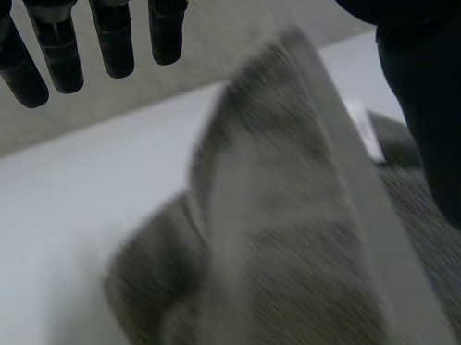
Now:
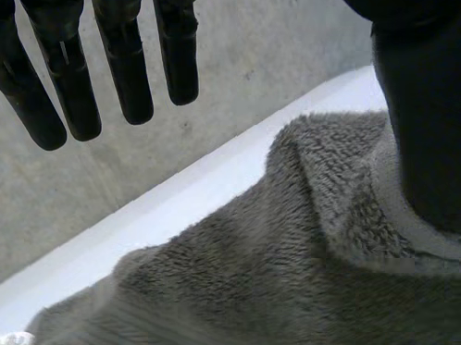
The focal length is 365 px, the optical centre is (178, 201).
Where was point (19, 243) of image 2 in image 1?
[75, 107]
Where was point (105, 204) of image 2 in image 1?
[157, 91]
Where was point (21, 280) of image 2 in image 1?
[73, 141]
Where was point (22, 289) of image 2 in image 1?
[74, 149]
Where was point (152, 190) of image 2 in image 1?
[203, 89]
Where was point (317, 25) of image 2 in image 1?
out of view
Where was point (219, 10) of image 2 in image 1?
out of view
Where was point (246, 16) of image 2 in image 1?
out of view
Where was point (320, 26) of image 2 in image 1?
out of view
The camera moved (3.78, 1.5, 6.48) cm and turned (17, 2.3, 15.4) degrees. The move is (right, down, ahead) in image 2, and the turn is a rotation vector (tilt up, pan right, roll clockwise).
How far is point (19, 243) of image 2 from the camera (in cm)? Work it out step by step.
Same point in image 1: (75, 107)
Lens distortion: small
Corrected for the turn = (75, 107) rotated by (-17, -2.3, -15.4) degrees = (55, 248)
Shift in x = 55 - 19 = 36 px
Pixels from centre = 55 - 178 = -123 px
Depth = (focal length · move right - pixels from centre · move ahead) / shift = (365 · 3.78 - (-123) · 6.48) / 36 = (1379.7 - (-797.04)) / 36 = 2176.74 / 36 = 60.5 cm
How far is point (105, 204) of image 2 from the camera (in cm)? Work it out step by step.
Same point in image 1: (157, 91)
Lens distortion: small
Corrected for the turn = (157, 91) rotated by (-17, -2.3, -15.4) degrees = (130, 212)
Shift in x = 130 - 105 = 25 px
Pixels from centre = 130 - 178 = -48 px
Depth = (focal length · move right - pixels from centre · move ahead) / shift = (365 · 3.78 - (-48) · 6.48) / 25 = (1379.7 - (-311.04)) / 25 = 1690.74 / 25 = 67.6 cm
